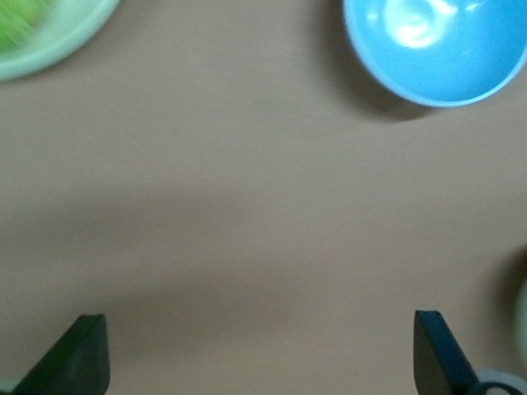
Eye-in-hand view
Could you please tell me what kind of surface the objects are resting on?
A plain, flat beige-brown surface
In the wrist-mounted camera's picture, how far above or below the tool's aim does the lone blue bowl at (x=440, y=3) appear? Roughly is fine.
Just 134 millimetres up.
Determine the axial distance between the fingertips and the lone blue bowl at (x=440, y=3). Roughly is fine.
Looks like 229 millimetres.
left or right to line up w/ the lone blue bowl at (x=440, y=3)?
Going by the photo, right.
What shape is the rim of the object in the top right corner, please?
Round
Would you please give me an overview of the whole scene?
The view looks down on a mostly empty beige-brown surface, with a glossy blue bowl at the top right and part of a pale green dish holding something bright yellow-green at the top left. Dark gripper fingers show at the bottom left and bottom right, and a pale object is cut off by the right edge. Soft shadows fall across the surface.
